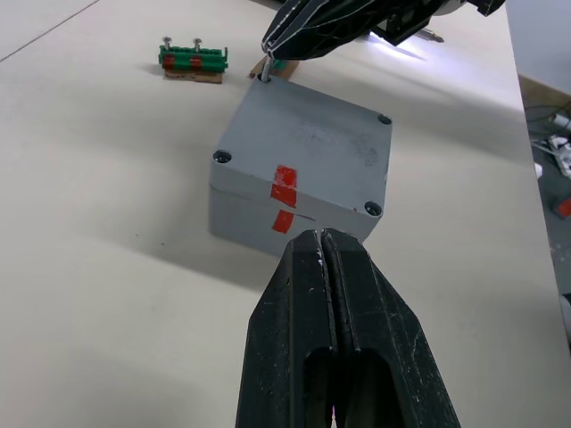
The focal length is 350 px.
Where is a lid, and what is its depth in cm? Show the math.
Pixel: (309, 153)
Edges: (229, 128), (386, 173)
Apparent size = sqrt((386 - 229)^2 + (173 - 128)^2) = 163 px
Actual size ≈ 7.1 cm
Depth = focal length * actual size / apparent size = 350 * 7.1 / 163 = 15.2 cm
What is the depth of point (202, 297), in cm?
15.5
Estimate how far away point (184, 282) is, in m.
0.157
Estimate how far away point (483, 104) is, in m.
0.316
